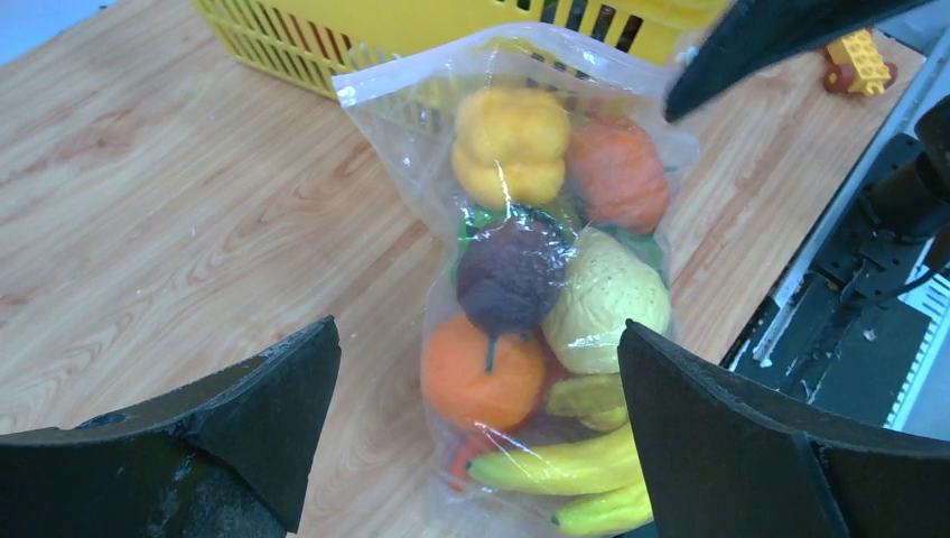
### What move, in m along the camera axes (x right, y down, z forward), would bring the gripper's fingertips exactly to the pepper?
[0.017, -0.100, 0.115]

